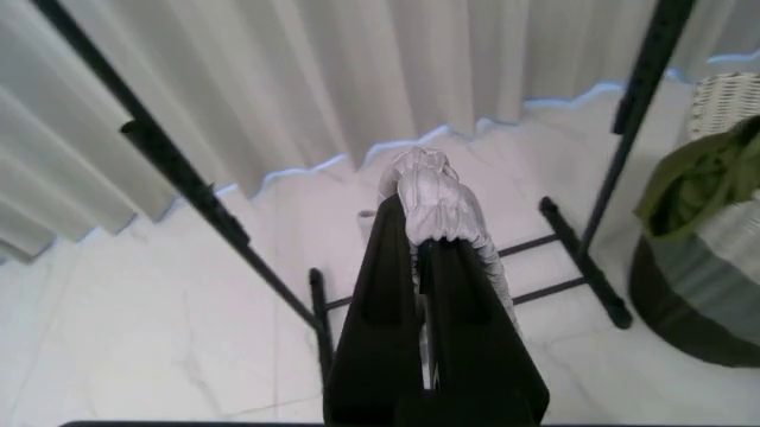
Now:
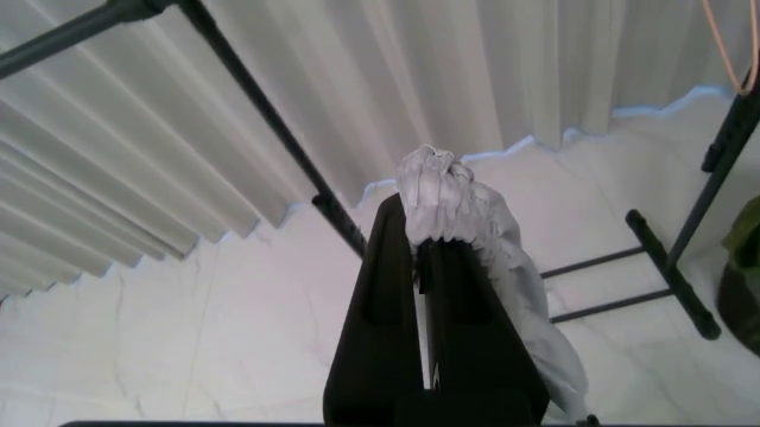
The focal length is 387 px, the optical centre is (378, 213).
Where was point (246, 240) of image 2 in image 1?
[117, 238]
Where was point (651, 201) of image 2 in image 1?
[562, 187]
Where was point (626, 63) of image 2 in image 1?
[535, 48]
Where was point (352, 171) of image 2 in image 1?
[248, 156]
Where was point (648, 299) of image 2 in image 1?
[563, 289]
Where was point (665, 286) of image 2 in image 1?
[578, 275]
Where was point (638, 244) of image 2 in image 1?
[551, 233]
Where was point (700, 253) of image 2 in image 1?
[609, 240]
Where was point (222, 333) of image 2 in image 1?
[68, 353]
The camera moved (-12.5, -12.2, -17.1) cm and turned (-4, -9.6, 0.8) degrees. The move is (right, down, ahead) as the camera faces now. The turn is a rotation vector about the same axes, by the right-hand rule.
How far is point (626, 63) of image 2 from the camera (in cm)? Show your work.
Match in image 1: (535, 48)
Lens distortion: small
With the camera's turn undone = (535, 48) rotated by (4, 9.6, -0.8) degrees = (621, -5)
Shift in y = -5 - 63 = -68 px
Pixels from centre = -5 - 213 = -218 px
Depth = (focal length × move down - pixels from centre × move ahead) / shift = (387 × (-12.2) - (-218) × (-17.1)) / (-68) = (-4721.4 - 3727.8) / (-68) = -8449.2 / (-68) = 124.3 cm
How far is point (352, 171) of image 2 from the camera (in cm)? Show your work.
Match in image 1: (248, 156)
Lens distortion: small
With the camera's turn undone = (248, 156) rotated by (4, 9.6, -0.8) degrees = (315, 132)
Shift in y = 132 - 171 = -39 px
Pixels from centre = 132 - 213 = -81 px
Depth = (focal length × move down - pixels from centre × move ahead) / shift = (387 × (-12.2) - (-81) × (-17.1)) / (-39) = (-4721.4 - 1385.1) / (-39) = -6106.5 / (-39) = 156.6 cm
